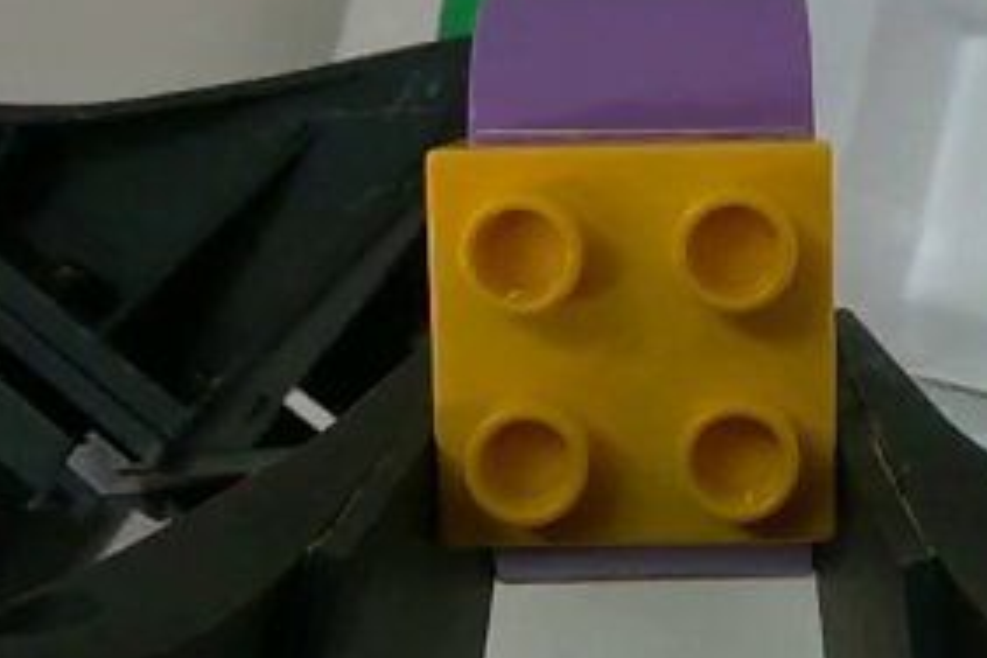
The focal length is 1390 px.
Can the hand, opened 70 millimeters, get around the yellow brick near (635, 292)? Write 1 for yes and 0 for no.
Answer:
1
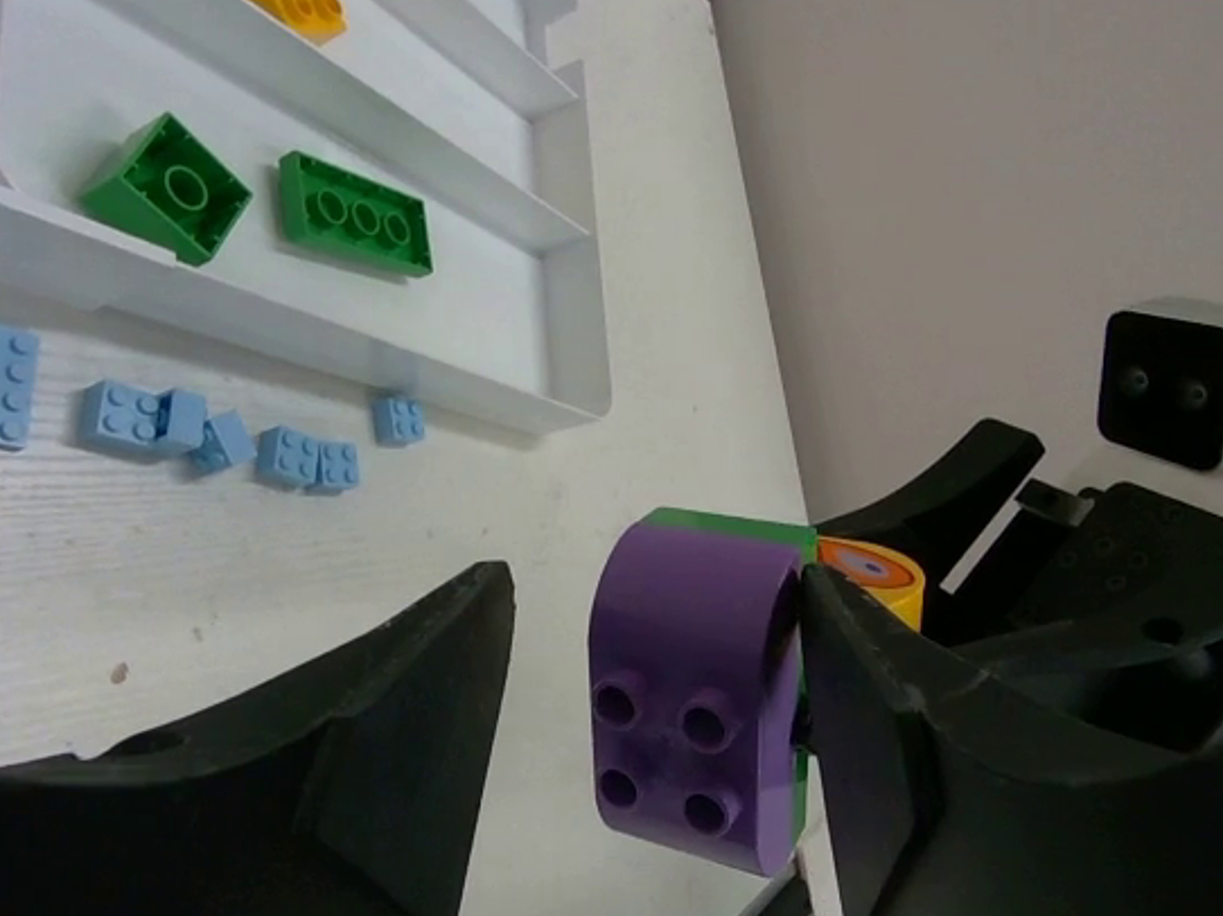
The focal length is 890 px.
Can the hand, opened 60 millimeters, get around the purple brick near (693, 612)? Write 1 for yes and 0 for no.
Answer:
1
